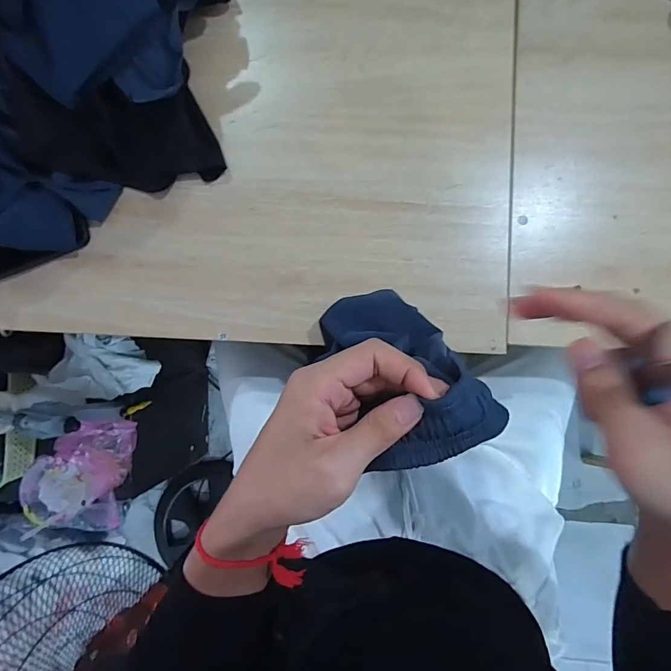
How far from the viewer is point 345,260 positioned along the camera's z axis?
0.49 meters

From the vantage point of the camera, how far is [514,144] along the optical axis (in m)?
0.50

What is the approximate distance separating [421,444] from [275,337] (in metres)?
0.29

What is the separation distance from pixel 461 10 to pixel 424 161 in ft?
0.67

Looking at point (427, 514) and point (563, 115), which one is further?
point (563, 115)

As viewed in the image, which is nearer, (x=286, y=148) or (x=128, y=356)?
(x=286, y=148)

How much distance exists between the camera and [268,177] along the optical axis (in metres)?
0.51

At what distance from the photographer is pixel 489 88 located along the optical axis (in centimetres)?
50.0

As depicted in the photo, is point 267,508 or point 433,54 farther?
point 433,54

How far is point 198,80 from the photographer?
52.0 centimetres

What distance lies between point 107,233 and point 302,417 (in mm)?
431

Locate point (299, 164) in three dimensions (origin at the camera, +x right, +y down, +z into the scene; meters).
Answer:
(-0.045, -0.216, 0.508)

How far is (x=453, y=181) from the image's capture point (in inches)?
19.50

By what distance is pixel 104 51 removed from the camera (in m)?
0.42

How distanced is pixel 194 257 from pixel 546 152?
0.46m

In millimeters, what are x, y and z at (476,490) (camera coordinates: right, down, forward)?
(166, 183, 473)

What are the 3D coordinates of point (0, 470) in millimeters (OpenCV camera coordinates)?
(-669, 270, 808)

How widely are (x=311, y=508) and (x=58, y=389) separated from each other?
80.8 cm

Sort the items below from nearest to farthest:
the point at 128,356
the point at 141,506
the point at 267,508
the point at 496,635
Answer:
the point at 267,508
the point at 496,635
the point at 128,356
the point at 141,506

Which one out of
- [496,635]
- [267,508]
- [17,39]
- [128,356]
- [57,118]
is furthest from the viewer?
[128,356]

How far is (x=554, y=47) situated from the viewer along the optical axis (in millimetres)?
498

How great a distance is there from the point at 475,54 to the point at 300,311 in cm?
39.1

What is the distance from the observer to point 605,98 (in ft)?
1.61
